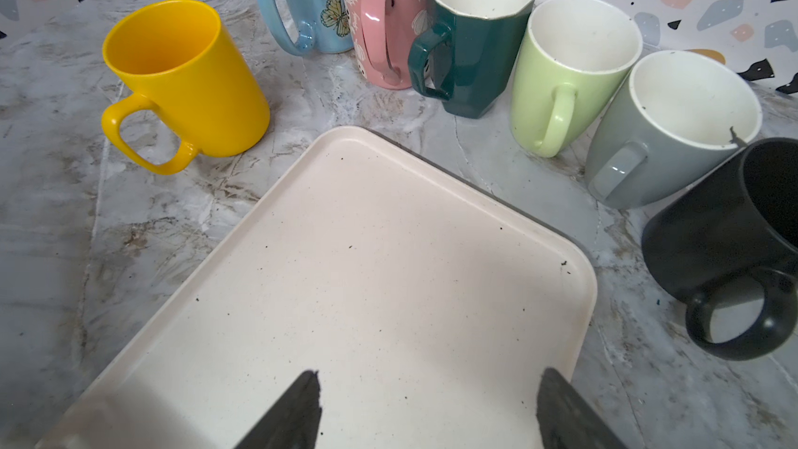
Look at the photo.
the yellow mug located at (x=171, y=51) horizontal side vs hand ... Left
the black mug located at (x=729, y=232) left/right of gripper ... Right
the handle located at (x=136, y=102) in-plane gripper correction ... Left: 207 mm, up: 46 mm
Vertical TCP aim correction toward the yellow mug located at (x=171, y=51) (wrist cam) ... Up
